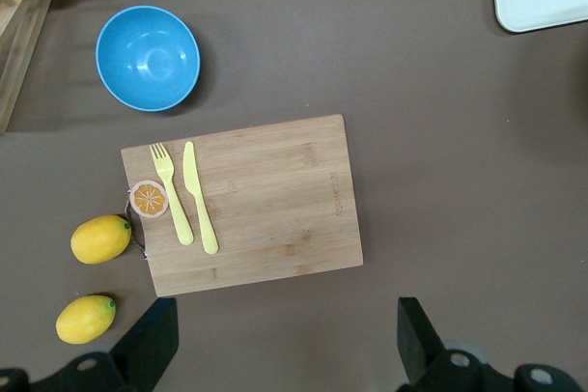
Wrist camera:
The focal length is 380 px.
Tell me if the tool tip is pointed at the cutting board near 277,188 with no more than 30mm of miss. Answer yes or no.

No.

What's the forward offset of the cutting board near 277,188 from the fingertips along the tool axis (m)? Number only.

0.396

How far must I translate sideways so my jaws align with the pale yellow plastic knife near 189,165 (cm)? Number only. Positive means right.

-17.0

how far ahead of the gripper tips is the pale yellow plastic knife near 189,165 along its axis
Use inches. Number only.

15.2

